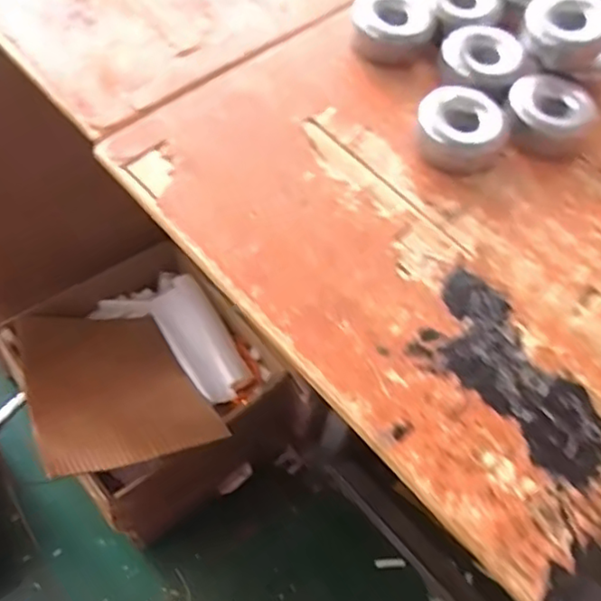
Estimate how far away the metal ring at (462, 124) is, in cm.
54.9
